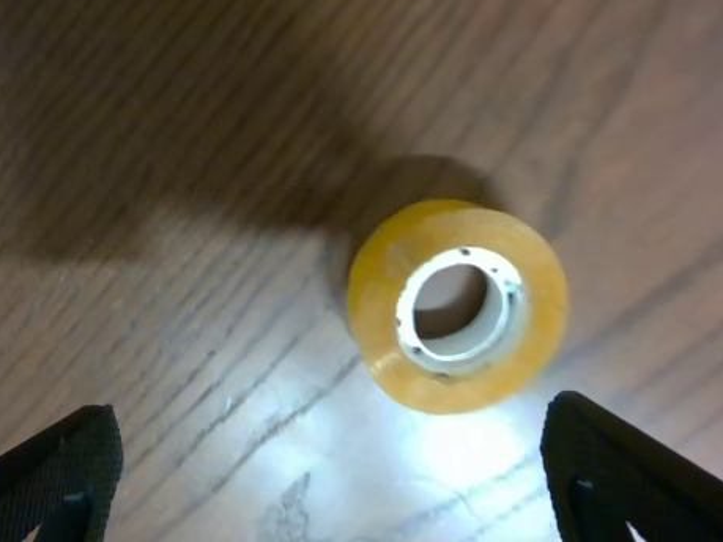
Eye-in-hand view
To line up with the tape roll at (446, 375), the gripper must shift right.
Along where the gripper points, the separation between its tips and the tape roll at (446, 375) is 37 mm.
